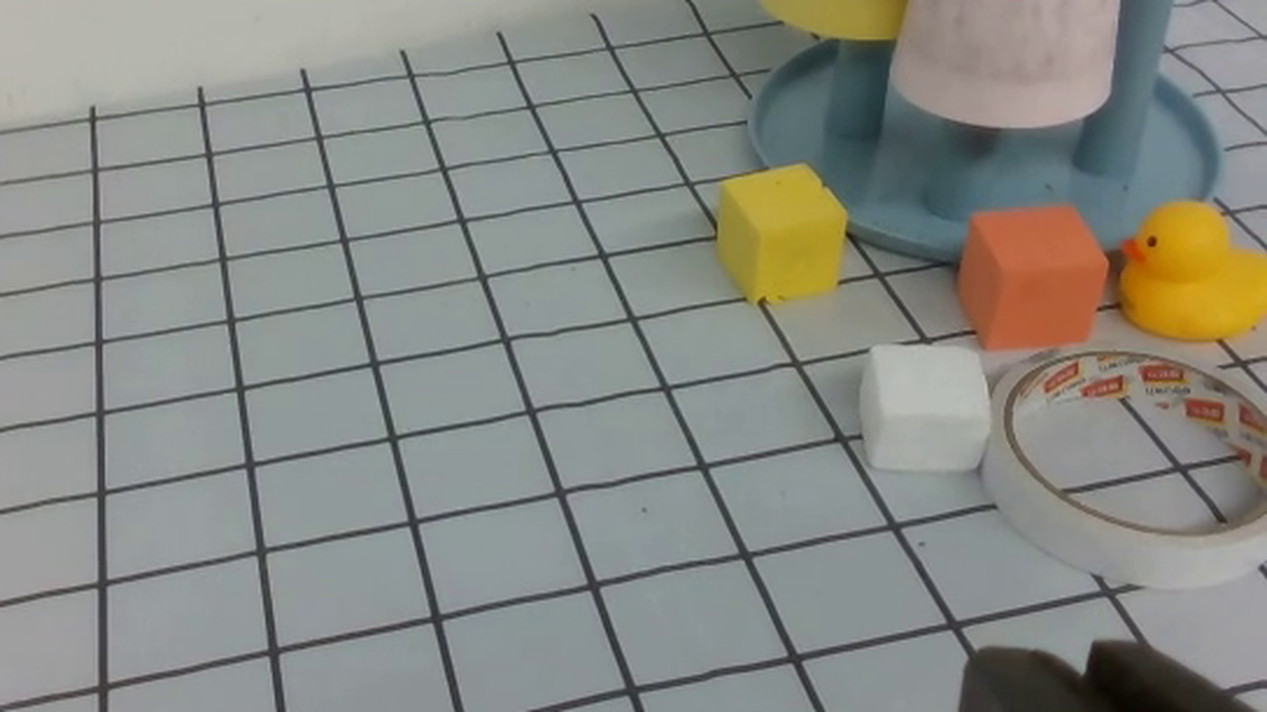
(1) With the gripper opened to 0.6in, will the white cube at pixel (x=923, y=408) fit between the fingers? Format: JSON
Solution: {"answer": false}
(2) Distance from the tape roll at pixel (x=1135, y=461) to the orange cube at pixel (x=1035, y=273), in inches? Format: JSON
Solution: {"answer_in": 2.7}
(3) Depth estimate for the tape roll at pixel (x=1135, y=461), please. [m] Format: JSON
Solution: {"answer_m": 0.454}
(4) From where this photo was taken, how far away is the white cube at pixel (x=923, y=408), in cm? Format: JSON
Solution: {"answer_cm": 43.6}
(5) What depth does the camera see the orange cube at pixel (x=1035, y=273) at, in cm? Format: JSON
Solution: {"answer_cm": 47.5}
